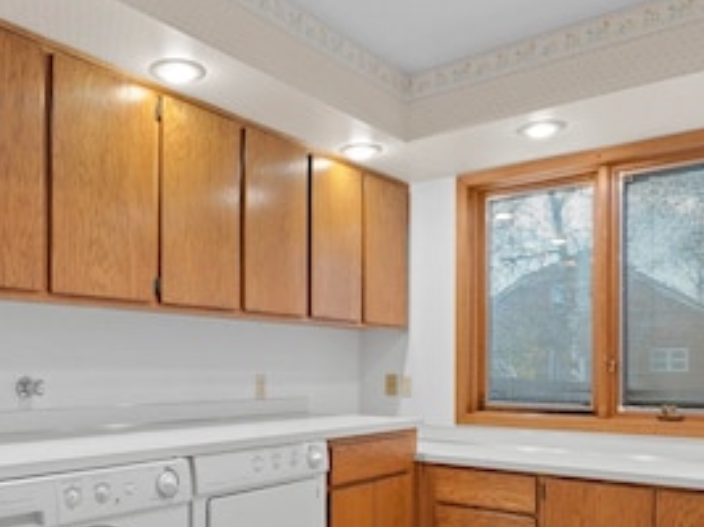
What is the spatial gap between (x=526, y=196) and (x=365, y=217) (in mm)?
830

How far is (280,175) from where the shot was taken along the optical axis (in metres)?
3.22

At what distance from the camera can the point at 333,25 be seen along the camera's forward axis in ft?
9.57

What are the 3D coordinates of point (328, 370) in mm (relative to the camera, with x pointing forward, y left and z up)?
(3888, 151, -600)

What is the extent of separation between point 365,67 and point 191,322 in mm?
1296

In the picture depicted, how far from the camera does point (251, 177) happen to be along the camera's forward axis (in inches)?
120

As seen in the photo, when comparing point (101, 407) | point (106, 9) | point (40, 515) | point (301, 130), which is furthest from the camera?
point (301, 130)

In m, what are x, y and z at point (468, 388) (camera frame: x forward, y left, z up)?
(3.80, -0.58, -0.68)

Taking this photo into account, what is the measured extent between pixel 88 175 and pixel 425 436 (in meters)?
2.30

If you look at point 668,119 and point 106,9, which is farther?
point 668,119

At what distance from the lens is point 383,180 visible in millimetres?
3928

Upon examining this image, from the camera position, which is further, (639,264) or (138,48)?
(639,264)

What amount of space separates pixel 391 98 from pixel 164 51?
3.90ft

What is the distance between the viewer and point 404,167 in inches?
151

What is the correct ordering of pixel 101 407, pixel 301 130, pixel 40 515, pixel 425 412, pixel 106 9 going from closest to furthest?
pixel 40 515 → pixel 106 9 → pixel 101 407 → pixel 301 130 → pixel 425 412

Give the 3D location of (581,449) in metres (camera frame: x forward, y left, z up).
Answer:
(3.43, -1.04, -0.89)

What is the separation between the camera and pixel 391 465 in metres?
3.11

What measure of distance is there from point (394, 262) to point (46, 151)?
6.95 ft

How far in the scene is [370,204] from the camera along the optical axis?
12.5ft

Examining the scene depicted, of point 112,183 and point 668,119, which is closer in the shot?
point 112,183

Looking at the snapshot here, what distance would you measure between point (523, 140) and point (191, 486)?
2221 millimetres

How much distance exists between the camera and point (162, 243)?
102 inches

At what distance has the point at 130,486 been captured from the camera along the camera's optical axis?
1.84 meters
